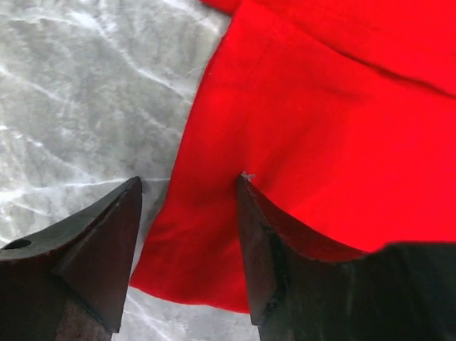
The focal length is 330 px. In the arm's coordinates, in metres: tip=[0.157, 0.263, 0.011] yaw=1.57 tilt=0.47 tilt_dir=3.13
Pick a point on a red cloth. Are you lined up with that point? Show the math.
Red cloth: pixel (326, 97)
Where the gripper would land: (187, 185)
Gap right in the picture ≈ 0.058 m
Gap up in the picture ≈ 0.041 m
Picture right, in the arm's axes = (cos(yaw), sin(yaw)) = (cos(1.57), sin(1.57)) = (0.001, 1.000)
Picture up, in the arm's axes = (-sin(yaw), cos(yaw)) = (-1.000, 0.001)
Move = gap right × picture right + gap up × picture up = 0.058 × (0.001, 1.000) + 0.041 × (-1.000, 0.001) = (-0.041, 0.058) m
New position = tip + move = (0.157, 0.263) + (-0.041, 0.058) = (0.116, 0.321) m
Distance to move = √((-0.041)² + 0.058²) = 0.071 m
Lined up (within 0.02 m)? 0.071 ≥ 0.02, so no
